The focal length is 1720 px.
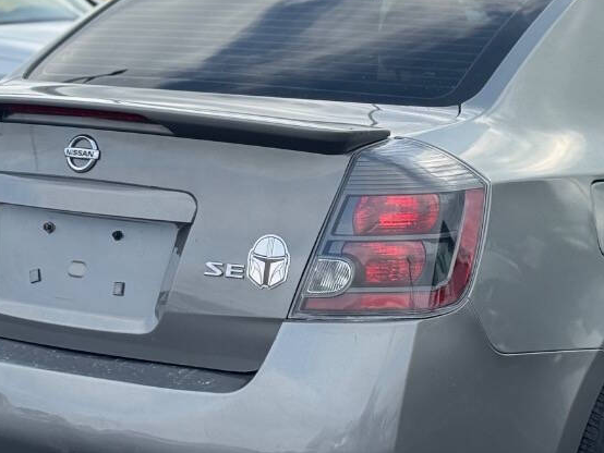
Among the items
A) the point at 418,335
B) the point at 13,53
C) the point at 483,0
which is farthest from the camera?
the point at 13,53

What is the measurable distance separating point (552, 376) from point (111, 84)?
1.38m

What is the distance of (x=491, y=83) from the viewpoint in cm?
380

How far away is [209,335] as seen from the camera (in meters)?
3.49

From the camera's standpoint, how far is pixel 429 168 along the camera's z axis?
345 centimetres

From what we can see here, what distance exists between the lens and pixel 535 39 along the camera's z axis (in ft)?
12.9

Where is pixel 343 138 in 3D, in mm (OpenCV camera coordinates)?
(83, -174, 3420)

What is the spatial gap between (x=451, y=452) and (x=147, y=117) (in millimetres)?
931

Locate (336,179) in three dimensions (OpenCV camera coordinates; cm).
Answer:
(7, -9, 343)

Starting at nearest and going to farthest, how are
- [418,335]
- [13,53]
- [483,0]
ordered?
[418,335] < [483,0] < [13,53]

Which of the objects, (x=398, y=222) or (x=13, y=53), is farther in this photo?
(x=13, y=53)

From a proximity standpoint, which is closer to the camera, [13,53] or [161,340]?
[161,340]

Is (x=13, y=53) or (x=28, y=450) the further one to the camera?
(x=13, y=53)

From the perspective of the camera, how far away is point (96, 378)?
3.57m

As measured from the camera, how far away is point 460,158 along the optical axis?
3.50 m

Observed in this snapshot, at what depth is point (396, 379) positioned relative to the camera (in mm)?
3328

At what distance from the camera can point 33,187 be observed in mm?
3751

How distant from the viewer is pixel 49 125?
12.4ft

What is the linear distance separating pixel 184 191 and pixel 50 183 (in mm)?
347

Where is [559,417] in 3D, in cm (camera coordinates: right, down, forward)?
(53, 40, 355)

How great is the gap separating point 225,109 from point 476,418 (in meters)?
0.88

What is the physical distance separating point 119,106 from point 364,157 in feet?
1.84

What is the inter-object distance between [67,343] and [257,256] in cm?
51
